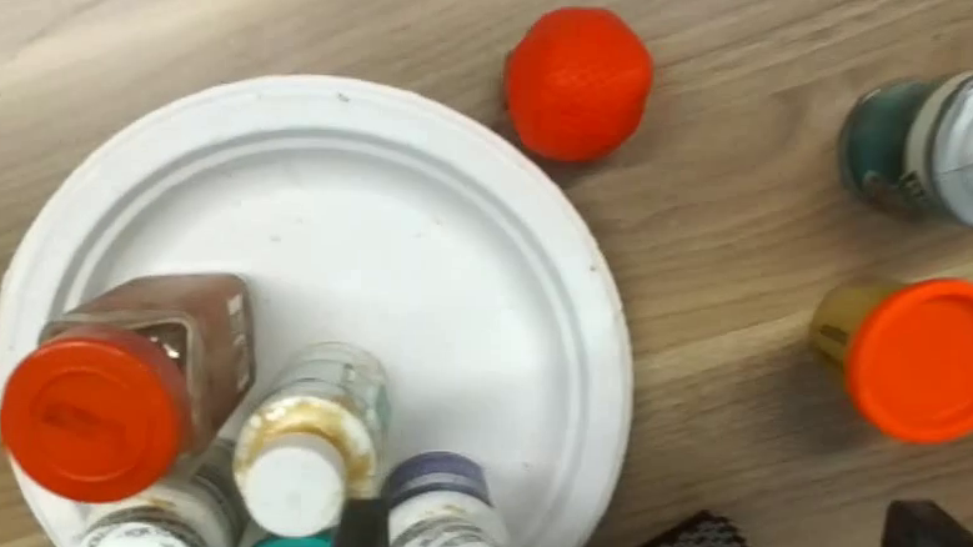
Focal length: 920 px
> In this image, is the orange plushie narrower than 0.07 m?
Yes.
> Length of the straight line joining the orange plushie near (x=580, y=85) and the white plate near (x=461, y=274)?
0.081 m.
